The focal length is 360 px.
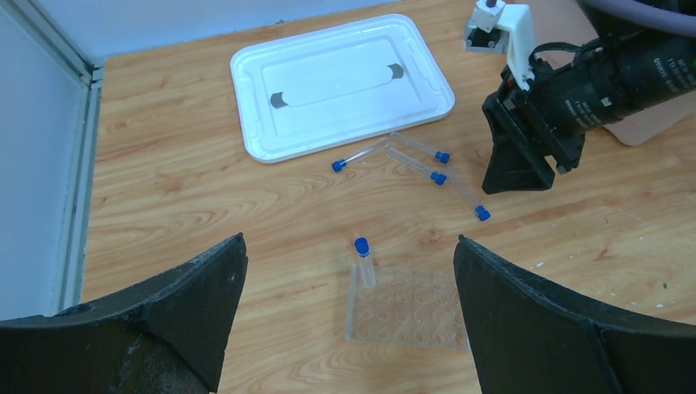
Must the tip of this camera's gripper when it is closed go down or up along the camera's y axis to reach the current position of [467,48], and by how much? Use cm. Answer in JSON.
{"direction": "up", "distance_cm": 14.6}

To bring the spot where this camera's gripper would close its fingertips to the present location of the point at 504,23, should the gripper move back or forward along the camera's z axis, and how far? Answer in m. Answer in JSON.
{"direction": "forward", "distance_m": 0.124}

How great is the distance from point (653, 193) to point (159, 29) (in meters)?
0.756

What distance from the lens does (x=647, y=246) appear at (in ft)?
1.332

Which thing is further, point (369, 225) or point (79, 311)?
point (369, 225)

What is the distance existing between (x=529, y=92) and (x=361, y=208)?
0.739 ft

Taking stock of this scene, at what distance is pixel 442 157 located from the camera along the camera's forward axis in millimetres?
457

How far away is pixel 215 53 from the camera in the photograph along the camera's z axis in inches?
22.51

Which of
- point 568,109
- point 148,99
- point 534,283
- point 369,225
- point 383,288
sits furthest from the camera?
point 148,99

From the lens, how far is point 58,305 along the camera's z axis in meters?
0.431

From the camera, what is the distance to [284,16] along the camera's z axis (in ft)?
1.982

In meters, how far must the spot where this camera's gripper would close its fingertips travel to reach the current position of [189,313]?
0.071

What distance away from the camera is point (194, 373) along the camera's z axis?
9.8 centimetres

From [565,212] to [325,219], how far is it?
0.961 ft

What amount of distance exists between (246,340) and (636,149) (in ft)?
1.776

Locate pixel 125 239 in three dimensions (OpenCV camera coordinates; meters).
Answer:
(-0.282, 0.048, 0.434)

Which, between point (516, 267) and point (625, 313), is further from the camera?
point (516, 267)

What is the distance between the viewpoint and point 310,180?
1.513ft

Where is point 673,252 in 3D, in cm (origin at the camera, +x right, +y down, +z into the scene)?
(36.5, 5.9, 40.2)

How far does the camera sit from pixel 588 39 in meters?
0.419

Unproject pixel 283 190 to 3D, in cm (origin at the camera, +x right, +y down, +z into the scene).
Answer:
(-9.1, -1.2, 45.6)

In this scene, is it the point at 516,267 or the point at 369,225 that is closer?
the point at 516,267

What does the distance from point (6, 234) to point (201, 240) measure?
214 mm

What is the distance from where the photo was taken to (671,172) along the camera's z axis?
0.447 m

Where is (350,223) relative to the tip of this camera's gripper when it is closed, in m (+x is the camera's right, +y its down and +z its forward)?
(-0.003, 0.011, 0.283)

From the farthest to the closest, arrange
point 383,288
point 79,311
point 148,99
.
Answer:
point 148,99 → point 383,288 → point 79,311

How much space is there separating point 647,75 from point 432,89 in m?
0.290
